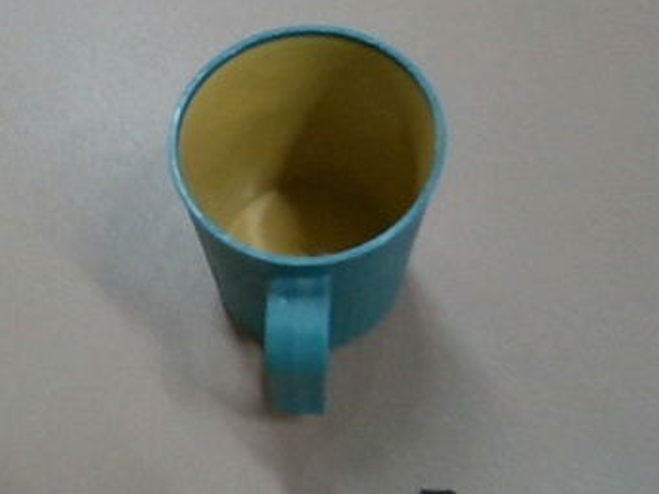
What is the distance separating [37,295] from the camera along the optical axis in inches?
11.74

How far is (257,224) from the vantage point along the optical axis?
1.014 ft

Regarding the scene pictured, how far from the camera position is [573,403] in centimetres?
28.6

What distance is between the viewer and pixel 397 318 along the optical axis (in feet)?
0.979

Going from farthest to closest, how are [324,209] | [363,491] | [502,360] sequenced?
1. [324,209]
2. [502,360]
3. [363,491]

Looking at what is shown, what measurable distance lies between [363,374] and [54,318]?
4.98 inches

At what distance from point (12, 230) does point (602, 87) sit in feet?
0.884

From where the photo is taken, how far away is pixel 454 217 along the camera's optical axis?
1.044 feet

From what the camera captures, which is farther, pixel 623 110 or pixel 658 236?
pixel 623 110

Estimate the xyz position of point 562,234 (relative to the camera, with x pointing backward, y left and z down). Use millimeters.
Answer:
(-315, -94, -5)

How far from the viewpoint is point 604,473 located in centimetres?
27.5

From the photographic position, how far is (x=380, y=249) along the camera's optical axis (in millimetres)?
209

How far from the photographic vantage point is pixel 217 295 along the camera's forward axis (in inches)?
11.84

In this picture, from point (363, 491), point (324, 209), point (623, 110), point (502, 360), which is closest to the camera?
point (363, 491)

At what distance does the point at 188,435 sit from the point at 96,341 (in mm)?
54

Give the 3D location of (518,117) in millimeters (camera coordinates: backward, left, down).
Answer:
(-339, -82, -57)

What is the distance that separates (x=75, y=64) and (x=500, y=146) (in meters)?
0.202

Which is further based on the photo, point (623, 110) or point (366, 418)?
point (623, 110)

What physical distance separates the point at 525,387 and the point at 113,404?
0.157 metres

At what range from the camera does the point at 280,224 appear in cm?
31.0

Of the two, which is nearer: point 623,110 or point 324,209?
point 324,209

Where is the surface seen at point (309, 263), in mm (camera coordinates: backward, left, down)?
(-202, 6, 4)

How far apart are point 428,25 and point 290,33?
14.2cm
